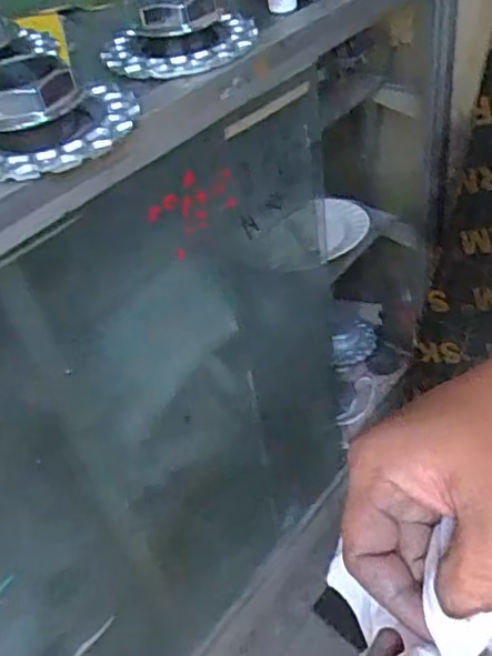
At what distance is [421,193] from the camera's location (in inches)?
51.90

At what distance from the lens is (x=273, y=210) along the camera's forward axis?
2.545ft

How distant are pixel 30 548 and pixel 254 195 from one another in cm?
44.1

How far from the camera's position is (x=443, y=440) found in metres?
0.263

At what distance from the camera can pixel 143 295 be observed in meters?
0.687

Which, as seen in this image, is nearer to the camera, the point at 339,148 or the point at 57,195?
the point at 57,195

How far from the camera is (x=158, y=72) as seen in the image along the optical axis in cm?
59.9

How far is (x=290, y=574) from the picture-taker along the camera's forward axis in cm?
121.9

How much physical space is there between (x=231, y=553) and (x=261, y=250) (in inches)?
21.14

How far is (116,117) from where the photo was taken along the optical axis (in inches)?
21.20

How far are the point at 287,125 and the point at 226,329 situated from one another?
0.882ft

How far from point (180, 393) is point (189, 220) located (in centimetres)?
24.1

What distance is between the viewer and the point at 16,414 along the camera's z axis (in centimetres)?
61.9

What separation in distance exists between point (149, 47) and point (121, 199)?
167mm

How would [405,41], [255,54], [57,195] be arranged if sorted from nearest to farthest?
[57,195] < [255,54] < [405,41]

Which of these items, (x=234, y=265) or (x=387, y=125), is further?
(x=387, y=125)

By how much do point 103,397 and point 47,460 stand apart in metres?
0.087

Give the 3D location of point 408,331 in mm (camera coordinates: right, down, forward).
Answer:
(356, 5, 1405)

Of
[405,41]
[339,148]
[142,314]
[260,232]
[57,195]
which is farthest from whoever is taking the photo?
[339,148]

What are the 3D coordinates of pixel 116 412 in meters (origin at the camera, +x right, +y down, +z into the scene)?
(-0.145, 0.093, 0.736)

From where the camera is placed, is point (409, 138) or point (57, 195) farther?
point (409, 138)

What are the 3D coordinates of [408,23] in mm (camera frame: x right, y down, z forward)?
(238, -447, 897)

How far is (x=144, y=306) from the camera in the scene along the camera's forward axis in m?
0.697
